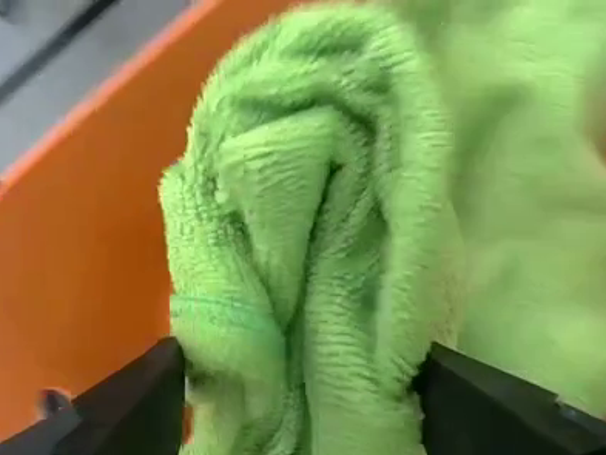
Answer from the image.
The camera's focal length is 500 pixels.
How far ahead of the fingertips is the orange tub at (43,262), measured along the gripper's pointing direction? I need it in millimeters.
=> ~102 mm
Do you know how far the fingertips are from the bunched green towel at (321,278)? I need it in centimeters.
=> ~2.1 cm
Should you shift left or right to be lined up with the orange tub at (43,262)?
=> left
